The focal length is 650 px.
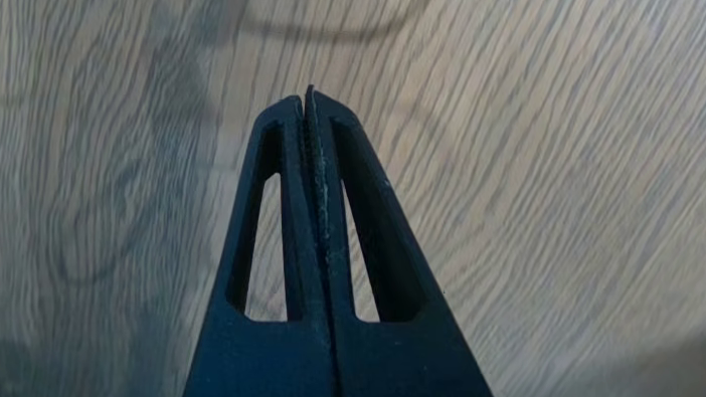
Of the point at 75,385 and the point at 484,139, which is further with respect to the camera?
the point at 75,385

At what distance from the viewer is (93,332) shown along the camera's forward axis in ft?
1.35

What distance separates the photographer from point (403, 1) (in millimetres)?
292

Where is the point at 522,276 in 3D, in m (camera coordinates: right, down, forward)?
(0.094, 0.044, 0.395)

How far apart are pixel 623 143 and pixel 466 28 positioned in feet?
0.34

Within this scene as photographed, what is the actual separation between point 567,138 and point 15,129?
0.29 metres

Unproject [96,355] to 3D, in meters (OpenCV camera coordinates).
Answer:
(-0.175, 0.107, 0.426)

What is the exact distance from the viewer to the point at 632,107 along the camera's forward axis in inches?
13.04

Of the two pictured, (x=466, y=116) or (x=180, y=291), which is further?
(x=180, y=291)

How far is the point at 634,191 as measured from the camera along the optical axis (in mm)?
362

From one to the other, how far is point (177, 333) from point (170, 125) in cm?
15.7

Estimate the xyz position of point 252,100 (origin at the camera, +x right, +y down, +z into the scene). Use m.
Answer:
(-0.051, -0.050, 0.318)

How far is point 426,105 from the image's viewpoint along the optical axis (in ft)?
1.06

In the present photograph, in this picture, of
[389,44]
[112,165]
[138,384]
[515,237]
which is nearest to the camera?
[389,44]

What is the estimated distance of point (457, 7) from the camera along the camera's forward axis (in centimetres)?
29.6

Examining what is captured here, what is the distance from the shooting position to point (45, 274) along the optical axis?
0.38m

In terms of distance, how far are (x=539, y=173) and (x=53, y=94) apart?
0.834 feet

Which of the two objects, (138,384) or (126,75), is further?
(138,384)

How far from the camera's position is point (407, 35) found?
0.30 metres

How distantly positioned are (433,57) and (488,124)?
0.05 meters

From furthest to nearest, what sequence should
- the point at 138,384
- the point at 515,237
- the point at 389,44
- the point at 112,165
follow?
the point at 138,384, the point at 515,237, the point at 112,165, the point at 389,44

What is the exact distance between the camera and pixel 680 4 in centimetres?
30.2

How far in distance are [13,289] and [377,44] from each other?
276mm
